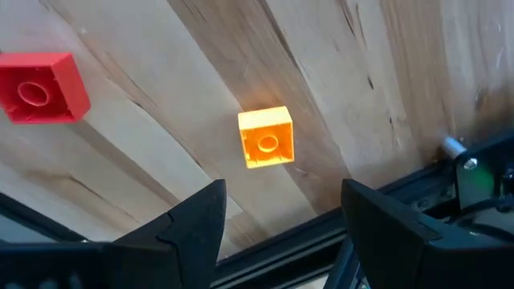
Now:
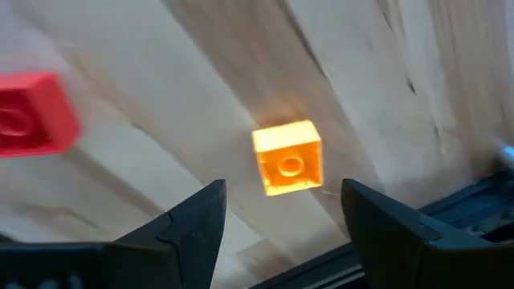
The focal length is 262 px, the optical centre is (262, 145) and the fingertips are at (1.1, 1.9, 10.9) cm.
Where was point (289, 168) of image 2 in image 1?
[267, 145]
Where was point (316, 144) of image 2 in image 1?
[289, 125]
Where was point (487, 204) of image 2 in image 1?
[431, 184]
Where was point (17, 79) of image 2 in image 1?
[42, 58]
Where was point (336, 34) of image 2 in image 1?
[310, 36]
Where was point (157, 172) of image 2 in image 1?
[152, 145]
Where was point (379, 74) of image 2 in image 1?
[344, 71]
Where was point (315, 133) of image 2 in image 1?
[288, 117]
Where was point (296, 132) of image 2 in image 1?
[273, 115]
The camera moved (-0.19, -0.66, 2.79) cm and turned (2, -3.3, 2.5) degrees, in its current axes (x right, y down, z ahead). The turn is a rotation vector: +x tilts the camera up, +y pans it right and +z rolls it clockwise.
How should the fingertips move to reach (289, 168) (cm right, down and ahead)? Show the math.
Match in image 1: (267, 145)
Lens distortion: small
Corrected for the turn = (267, 145) rotated by (-2, 3.3, -2.5) degrees = (282, 154)
Disparity in y = 154 - 168 = -14 px
Pixels from centre = 154 - 145 = 9 px
Depth = (focal length · move down - pixels from centre · move ahead) / disparity = (262 · (-0.66) - 9 · 2.79) / (-14) = (-172.92 - 25.11) / (-14) = -198.03 / (-14) = 14.1 cm
Right of the camera = (x - centre x) · depth / focal length = (289 - 262) · 14.1 / 262 = 1.5 cm
Down from the camera = (y - centre y) · depth / focal length = (168 - 145) · 14.1 / 262 = 1.2 cm
Offset = (right, down, depth) - fingertips = (1.5, 1.2, 14.1) - (1.1, 1.9, 10.9) = (0.4, -0.7, 3.2) cm
Would closing now pinch that exact spot? no
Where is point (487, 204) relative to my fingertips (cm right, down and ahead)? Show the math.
Match in image 1: (431, 184)
Lens distortion: small
Corrected for the turn = (431, 184) rotated by (-2, 3.3, -2.5) degrees = (456, 187)
Disparity in x = 456 - 487 = -31 px
Pixels from centre = 456 - 262 = 194 px
Depth = (focal length · move right - pixels from centre · move ahead) / disparity = (262 · (-0.19) - 194 · 2.79) / (-31) = (-49.78 - 541.26) / (-31) = -591.04 / (-31) = 19.1 cm
Right of the camera ≈ 16.7 cm
Down from the camera ≈ 4.4 cm
Offset = (right, down, depth) - fingertips = (16.7, 4.4, 19.1) - (1.1, 1.9, 10.9) = (15.6, 2.5, 8.2) cm
Would closing now pinch that exact spot? no
